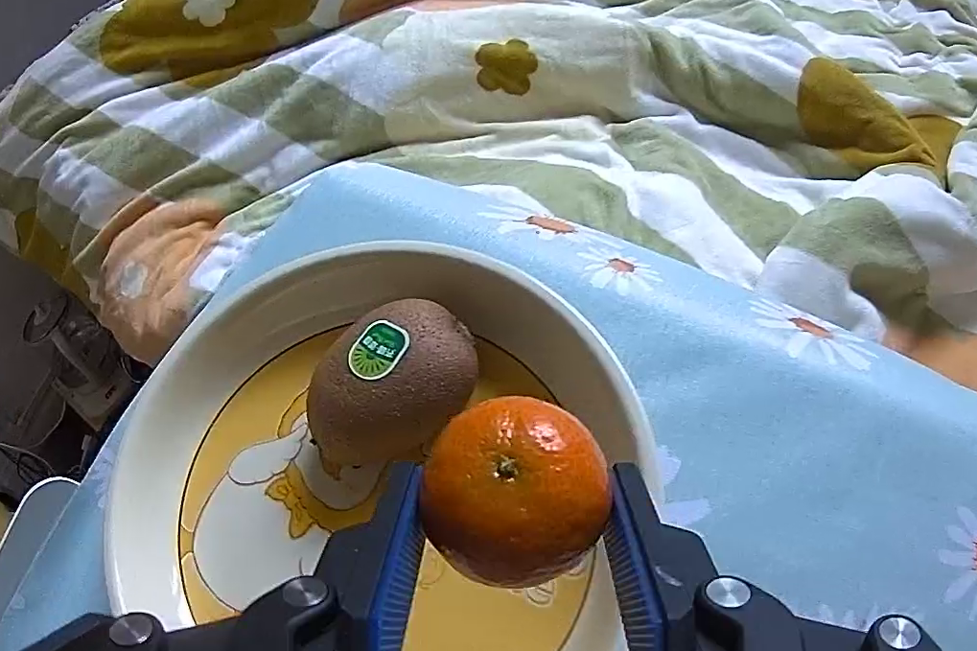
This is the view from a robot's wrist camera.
Operator: What is the depth value of the plate near (222, 501)? Tell me briefly.
Robot: Its depth is about 0.21 m.
Operator: What is the depth value of the tangerine near (516, 476)? Tell me briefly.
Robot: Its depth is about 0.10 m.
Operator: Do you know how wide the tangerine near (516, 476) is? Tell me briefly.
Robot: About 0.03 m across.
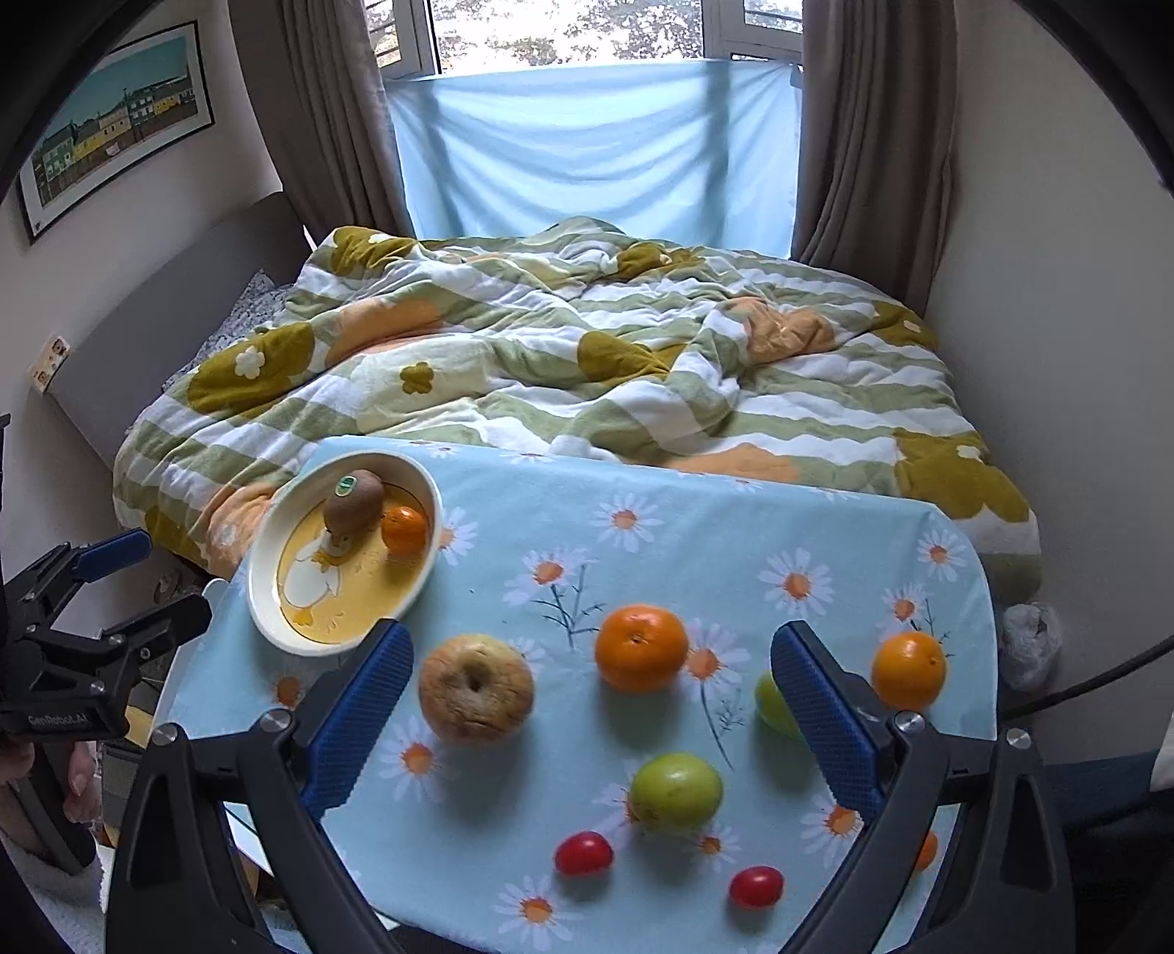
Operator: What is the depth value of the tangerine near (642, 643)? Tell me briefly.
Robot: Its depth is about 0.26 m.
Operator: What is the depth value of the green apple near (674, 793)? Tell me briefly.
Robot: Its depth is about 0.20 m.
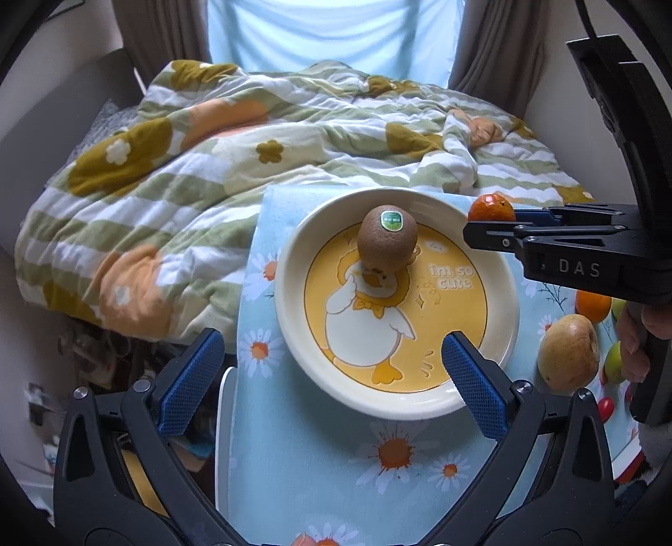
Operator: What is the depth value of the kiwi? Tell me briefly.
Robot: Its depth is about 0.20 m.
Operator: What is the depth value of the plate? Tell me briefly.
Robot: Its depth is about 0.19 m.
